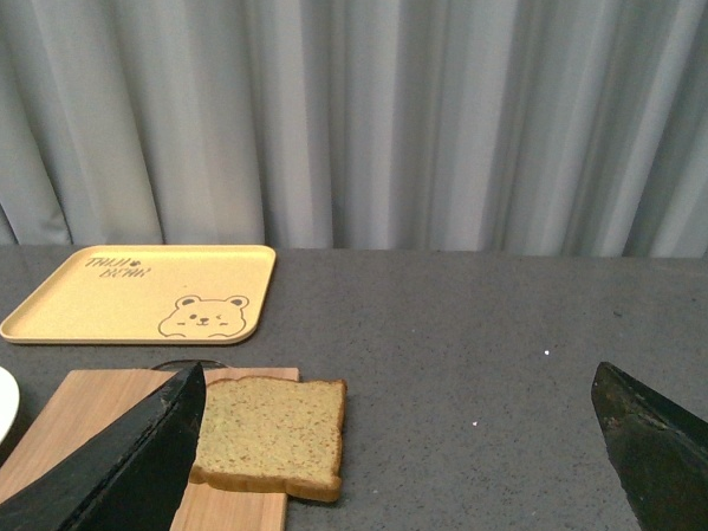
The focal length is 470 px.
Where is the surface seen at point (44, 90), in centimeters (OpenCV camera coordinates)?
(-42.0, -23.8, 63.1)

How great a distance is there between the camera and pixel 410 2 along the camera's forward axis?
0.60 m

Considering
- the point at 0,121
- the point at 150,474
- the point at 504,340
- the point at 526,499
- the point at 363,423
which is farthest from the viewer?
the point at 0,121

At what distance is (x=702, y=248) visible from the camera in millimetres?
729

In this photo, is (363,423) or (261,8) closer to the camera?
(363,423)

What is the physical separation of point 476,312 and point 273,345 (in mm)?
259

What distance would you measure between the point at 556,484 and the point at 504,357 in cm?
15.8

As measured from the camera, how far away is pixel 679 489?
0.08m

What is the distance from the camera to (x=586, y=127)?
652 millimetres

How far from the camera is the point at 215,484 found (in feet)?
1.21

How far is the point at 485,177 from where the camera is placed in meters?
0.70

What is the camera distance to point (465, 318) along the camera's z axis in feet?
1.94

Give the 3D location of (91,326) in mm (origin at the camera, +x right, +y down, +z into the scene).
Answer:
(-324, 76, 574)

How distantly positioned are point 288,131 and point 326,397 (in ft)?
1.32

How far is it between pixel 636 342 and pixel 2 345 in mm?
748

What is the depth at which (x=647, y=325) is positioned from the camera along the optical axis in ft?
1.90

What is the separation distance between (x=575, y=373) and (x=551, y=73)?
40.7cm

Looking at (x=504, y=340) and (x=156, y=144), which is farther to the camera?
(x=156, y=144)

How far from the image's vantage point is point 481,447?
423 mm

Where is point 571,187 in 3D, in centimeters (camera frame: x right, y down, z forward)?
(32.3, -11.6, 69.9)

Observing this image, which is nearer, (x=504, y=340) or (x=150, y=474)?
(x=150, y=474)

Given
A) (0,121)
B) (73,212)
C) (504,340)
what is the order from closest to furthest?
(504,340) < (0,121) < (73,212)

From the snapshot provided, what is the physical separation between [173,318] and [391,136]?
1.268 ft
